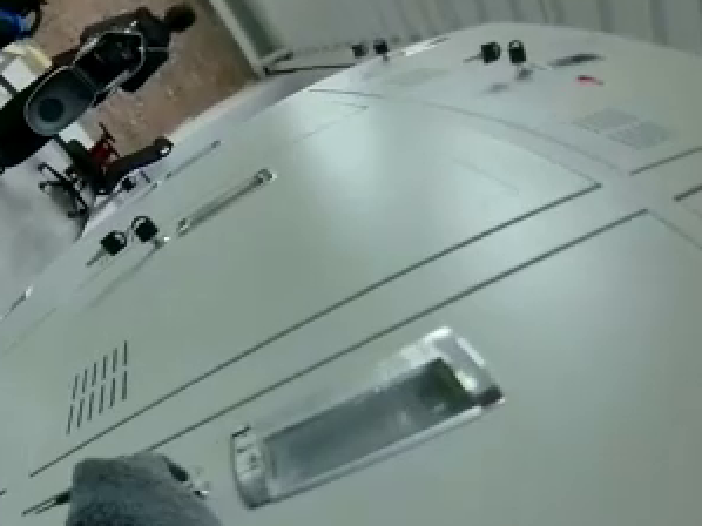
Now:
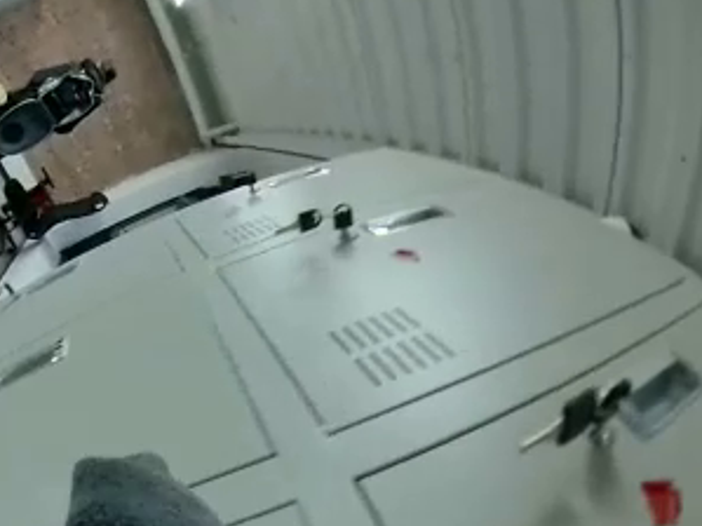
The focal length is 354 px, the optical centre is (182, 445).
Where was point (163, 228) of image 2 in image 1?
[306, 97]
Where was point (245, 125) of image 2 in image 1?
[298, 48]
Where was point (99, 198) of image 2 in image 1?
[163, 143]
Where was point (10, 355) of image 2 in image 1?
[194, 204]
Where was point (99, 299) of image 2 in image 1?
[280, 143]
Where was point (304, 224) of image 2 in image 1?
[486, 55]
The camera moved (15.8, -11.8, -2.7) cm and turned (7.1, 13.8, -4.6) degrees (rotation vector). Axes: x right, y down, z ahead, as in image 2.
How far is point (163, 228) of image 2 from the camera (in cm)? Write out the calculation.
Same point in image 1: (306, 97)
Lens distortion: too large to triangulate
Depth by eye ≈ 53.7 cm
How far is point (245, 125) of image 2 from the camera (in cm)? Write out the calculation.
Same point in image 1: (298, 48)
Lens distortion: too large to triangulate
Depth by eye ≈ 330.1 cm
